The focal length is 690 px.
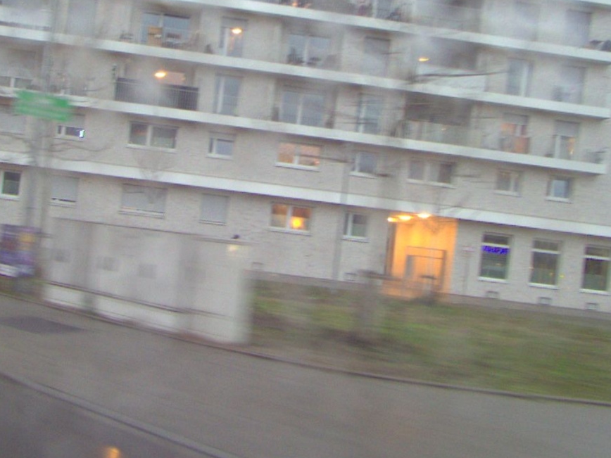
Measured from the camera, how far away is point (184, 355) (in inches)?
323

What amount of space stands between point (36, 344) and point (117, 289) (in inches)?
99.0

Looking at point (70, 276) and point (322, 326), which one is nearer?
point (70, 276)

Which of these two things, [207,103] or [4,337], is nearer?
[4,337]

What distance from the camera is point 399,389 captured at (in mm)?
7853

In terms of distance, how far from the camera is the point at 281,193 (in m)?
34.7

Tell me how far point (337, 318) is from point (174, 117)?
2020 cm

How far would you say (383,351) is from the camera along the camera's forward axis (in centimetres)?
1004

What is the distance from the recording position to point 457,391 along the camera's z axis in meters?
8.08

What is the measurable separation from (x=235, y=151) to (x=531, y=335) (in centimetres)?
2037

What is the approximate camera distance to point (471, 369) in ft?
32.0

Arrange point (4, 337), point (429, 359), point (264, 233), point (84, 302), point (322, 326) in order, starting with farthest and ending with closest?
point (264, 233) → point (322, 326) → point (84, 302) → point (429, 359) → point (4, 337)

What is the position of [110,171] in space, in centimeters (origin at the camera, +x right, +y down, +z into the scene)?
(-951, -270, 3310)

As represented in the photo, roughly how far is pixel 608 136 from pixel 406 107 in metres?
30.0

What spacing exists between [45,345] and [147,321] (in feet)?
7.19

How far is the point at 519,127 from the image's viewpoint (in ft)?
122

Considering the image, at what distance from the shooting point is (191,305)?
946cm

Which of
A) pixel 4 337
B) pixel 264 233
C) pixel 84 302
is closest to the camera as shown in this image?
pixel 4 337

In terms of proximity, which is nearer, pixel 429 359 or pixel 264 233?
pixel 429 359

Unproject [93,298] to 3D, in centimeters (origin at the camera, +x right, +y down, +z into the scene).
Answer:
(-332, 105, 1058)

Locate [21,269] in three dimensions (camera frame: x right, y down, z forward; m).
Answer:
(-5.03, 0.69, 11.81)

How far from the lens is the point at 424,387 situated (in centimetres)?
807

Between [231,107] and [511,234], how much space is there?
51.9 feet
